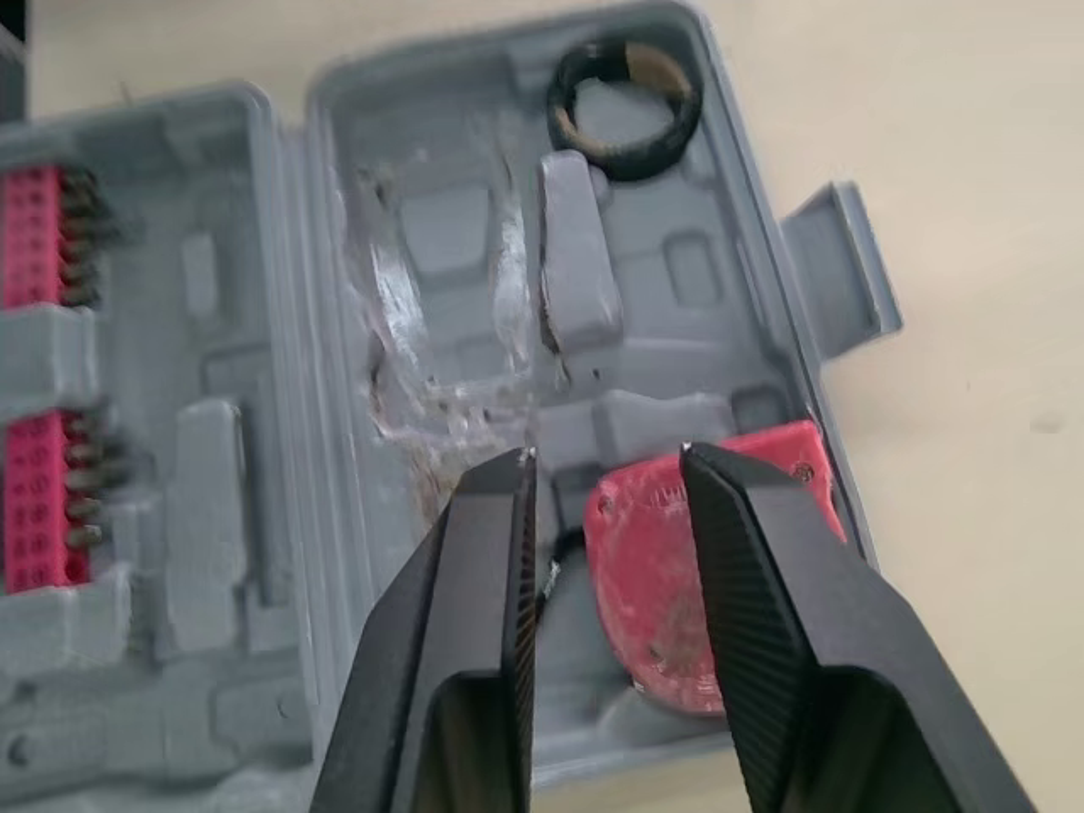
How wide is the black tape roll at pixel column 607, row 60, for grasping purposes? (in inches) 1.7
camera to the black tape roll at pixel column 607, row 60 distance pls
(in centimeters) 19.8
